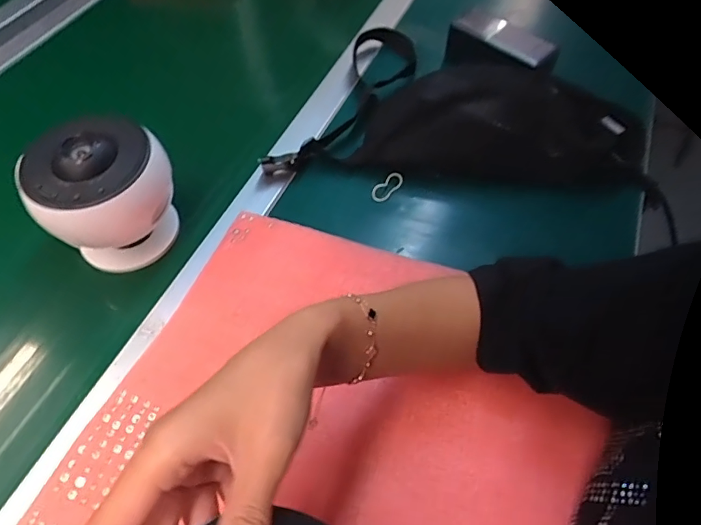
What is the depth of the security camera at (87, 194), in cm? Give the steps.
Edges: (16, 188), (173, 188)
Actual size ≈ 13.9 cm
Apparent size = 173 - 16 = 157 px
Focal length ≈ 490 px
Distance = focal length · actual size / apparent size = 490 · 13.9 / 157 = 43.4 cm
